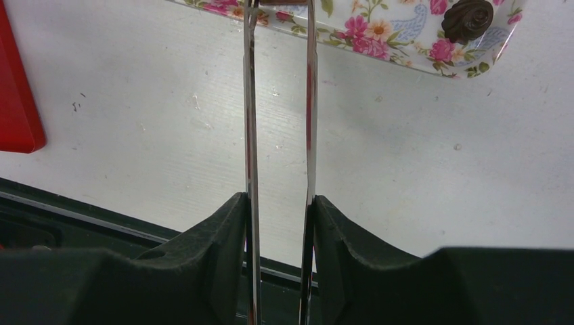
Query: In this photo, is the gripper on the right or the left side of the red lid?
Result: right
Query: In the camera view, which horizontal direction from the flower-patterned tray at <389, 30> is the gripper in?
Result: left
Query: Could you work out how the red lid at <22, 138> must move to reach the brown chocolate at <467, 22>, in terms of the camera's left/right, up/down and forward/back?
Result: right 37.8 centimetres, up 6.8 centimetres, back 9.8 centimetres
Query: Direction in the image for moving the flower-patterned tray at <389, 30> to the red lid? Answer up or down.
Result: down
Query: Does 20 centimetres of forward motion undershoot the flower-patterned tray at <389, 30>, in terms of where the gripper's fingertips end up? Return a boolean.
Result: false
